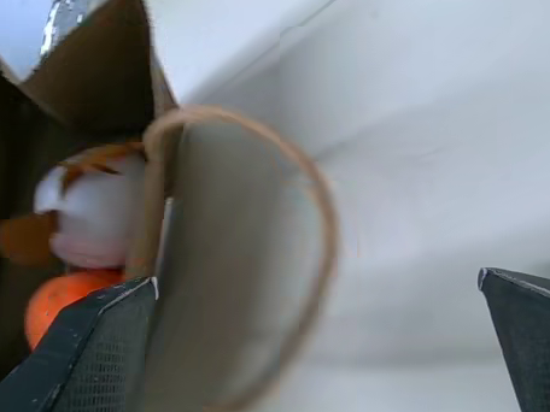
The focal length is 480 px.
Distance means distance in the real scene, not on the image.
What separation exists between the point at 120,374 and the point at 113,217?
159 mm

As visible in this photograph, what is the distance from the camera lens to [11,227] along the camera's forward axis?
228 millimetres

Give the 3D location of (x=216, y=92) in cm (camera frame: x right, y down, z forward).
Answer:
(-3.4, -6.7, 28.6)

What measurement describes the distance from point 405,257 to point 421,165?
0.103ft

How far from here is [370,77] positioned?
0.19m

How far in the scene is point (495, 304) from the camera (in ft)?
0.31

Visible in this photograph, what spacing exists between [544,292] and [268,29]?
8.74 inches

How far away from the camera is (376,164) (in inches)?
6.78

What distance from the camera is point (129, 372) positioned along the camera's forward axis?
3.24 inches

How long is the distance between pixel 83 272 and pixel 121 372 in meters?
0.17

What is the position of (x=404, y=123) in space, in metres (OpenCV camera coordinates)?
(0.046, -0.029, 0.170)

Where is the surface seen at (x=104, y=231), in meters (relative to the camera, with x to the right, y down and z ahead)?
(-0.081, 0.013, 0.226)

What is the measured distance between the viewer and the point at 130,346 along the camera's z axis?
0.275ft

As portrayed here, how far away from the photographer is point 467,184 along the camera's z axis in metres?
0.14

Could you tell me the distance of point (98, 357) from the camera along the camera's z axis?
69 millimetres

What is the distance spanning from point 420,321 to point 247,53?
191 millimetres

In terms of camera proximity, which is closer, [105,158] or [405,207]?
[405,207]

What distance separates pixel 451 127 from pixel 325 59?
0.279ft

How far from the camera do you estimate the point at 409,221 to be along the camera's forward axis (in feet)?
0.50
